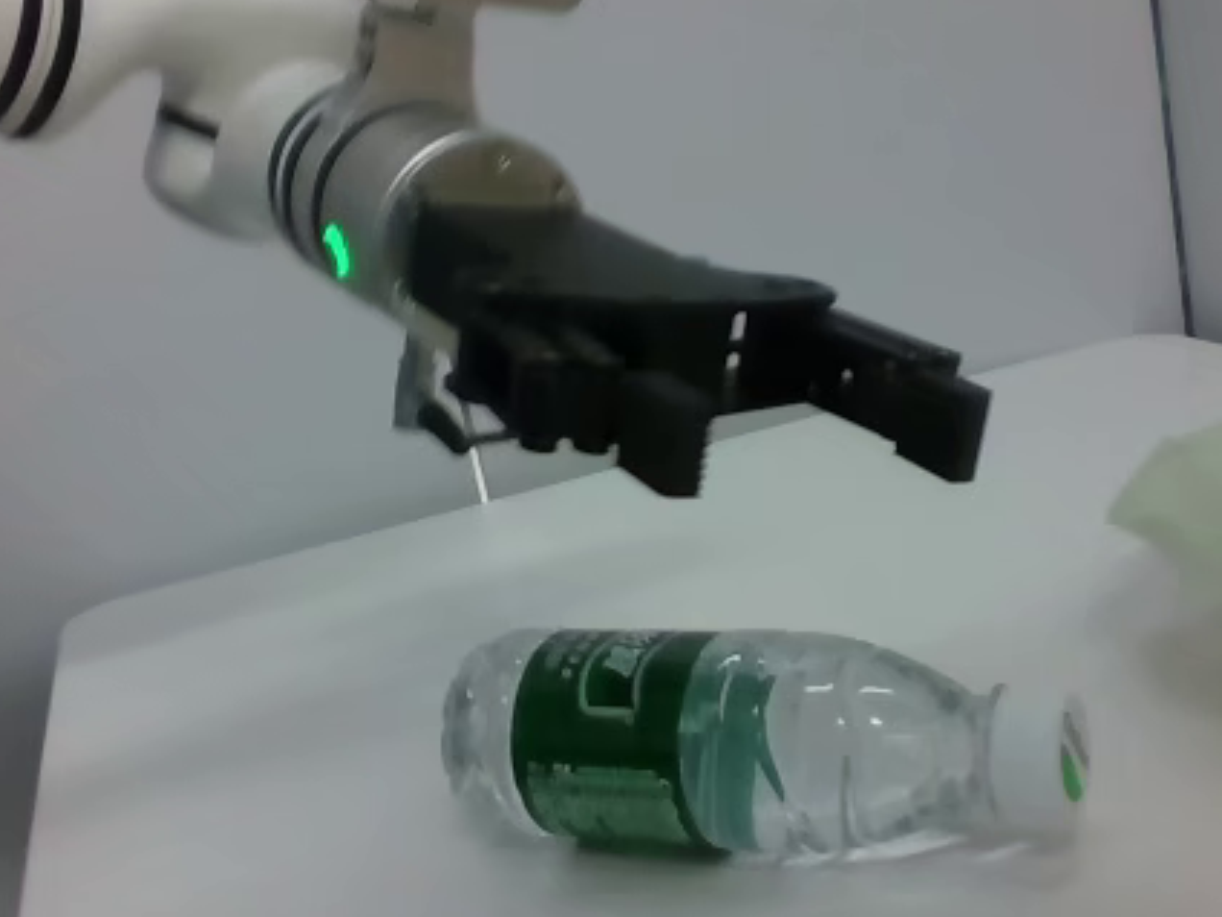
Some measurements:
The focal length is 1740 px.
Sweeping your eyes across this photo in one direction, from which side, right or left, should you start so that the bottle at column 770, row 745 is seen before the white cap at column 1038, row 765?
left
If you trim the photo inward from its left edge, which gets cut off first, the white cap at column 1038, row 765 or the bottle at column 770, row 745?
the bottle
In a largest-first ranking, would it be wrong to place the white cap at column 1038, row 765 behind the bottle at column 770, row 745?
no
